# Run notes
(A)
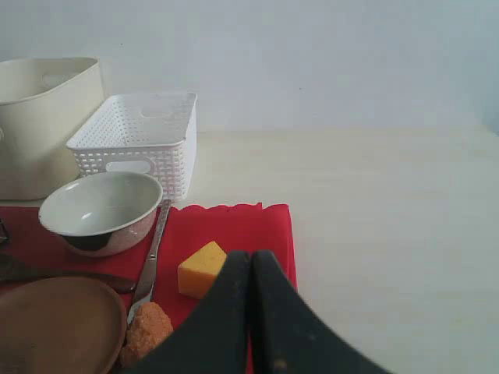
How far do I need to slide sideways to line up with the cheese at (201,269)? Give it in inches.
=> 1.6 inches to the left
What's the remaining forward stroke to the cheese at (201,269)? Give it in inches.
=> 7.5 inches
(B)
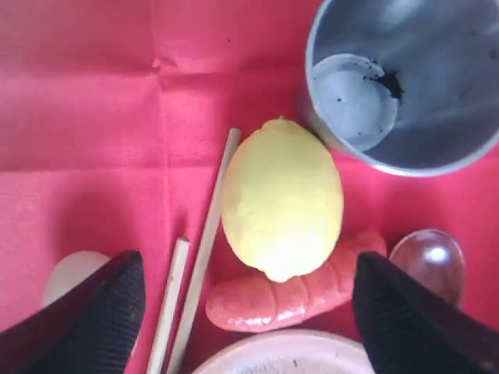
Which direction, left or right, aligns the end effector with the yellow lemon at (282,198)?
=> Right
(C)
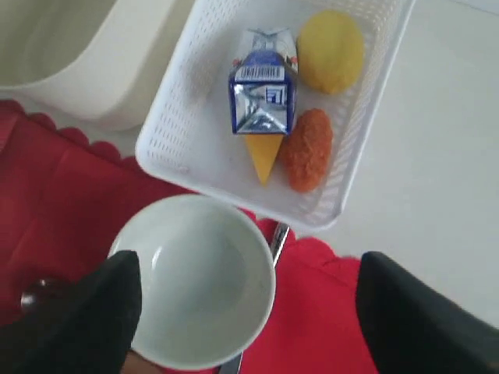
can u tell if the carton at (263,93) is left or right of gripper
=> Right
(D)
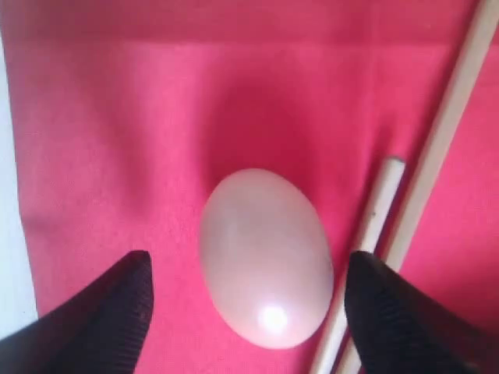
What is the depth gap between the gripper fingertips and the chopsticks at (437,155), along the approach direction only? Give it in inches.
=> 1.0 inches
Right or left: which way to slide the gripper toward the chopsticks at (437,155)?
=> Right
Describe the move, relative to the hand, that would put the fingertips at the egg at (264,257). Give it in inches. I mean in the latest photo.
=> 0.1 inches to the right, 0.5 inches up, 0.2 inches back
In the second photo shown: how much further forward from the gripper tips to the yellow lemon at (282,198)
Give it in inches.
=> 1.7 inches
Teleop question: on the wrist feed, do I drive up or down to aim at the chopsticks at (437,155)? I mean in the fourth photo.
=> Up
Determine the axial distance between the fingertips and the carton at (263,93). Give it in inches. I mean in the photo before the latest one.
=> 6.7 inches
